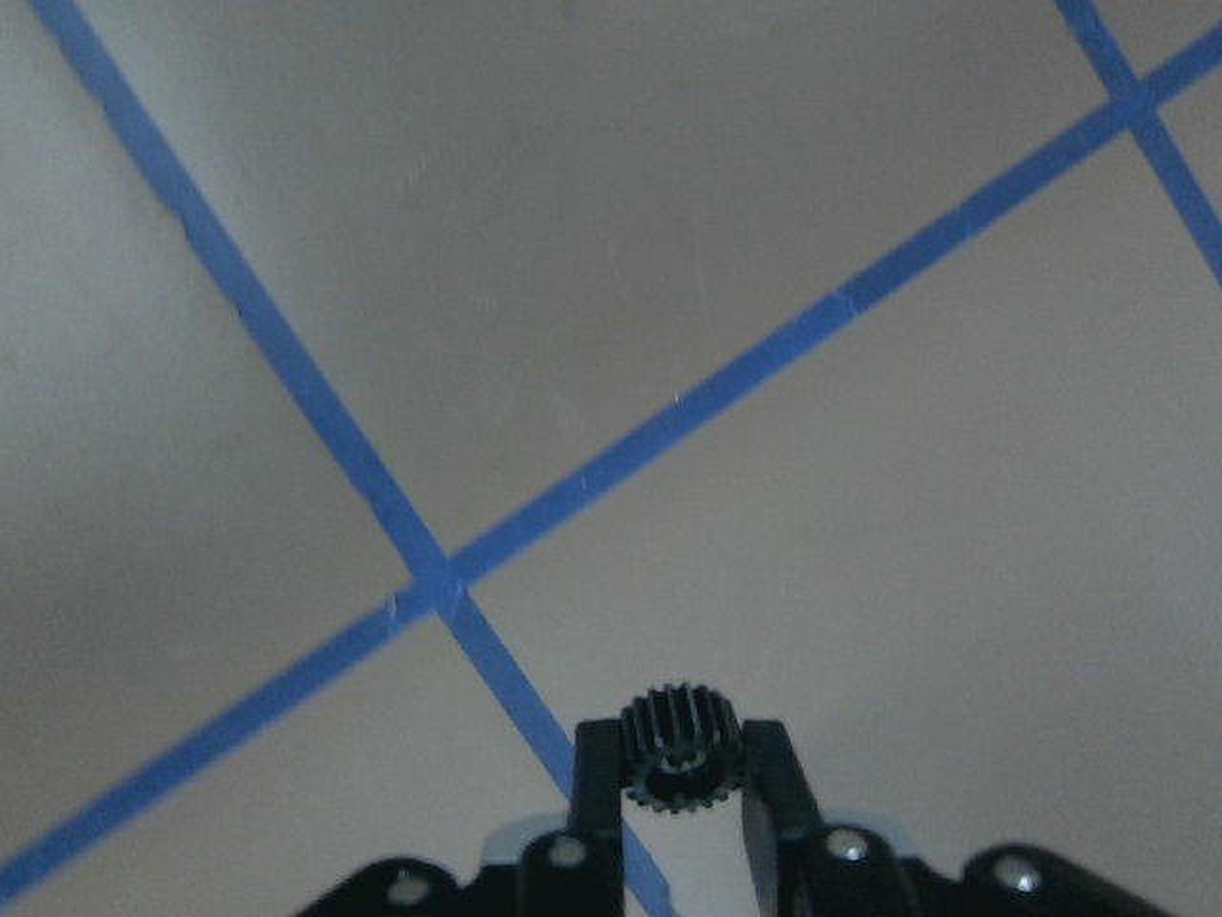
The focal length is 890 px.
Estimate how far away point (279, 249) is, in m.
0.239
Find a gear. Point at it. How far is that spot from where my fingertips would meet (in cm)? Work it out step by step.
Where the fingertips would meet: pixel (680, 778), depth ≈ 16.0 cm
Gear: pixel (680, 730), depth ≈ 14.6 cm
Forward = object depth − fingertip depth = 14.6 − 16.0 = -1.4 cm
Right of the fingertips ≈ -0.1 cm
Down from the fingertips ≈ -1.3 cm
Straight-line distance = √(forward² + right² + down²) = √((-1.4)² + (-0.1)² + (-1.3)²) = 1.9 cm
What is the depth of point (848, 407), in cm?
25.3
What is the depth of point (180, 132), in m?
0.236
